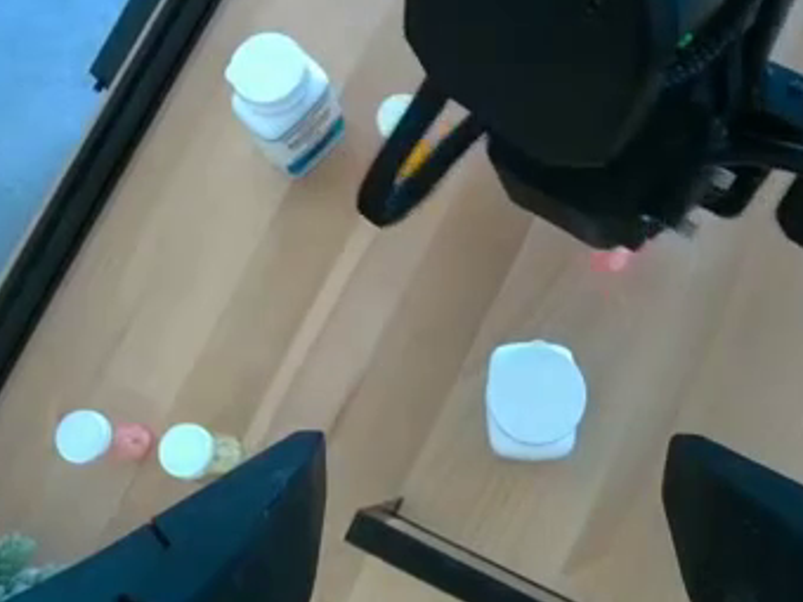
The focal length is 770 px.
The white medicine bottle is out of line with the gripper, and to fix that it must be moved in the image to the right.
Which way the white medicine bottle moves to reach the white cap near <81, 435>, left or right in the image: left.
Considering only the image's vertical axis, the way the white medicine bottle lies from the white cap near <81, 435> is up.
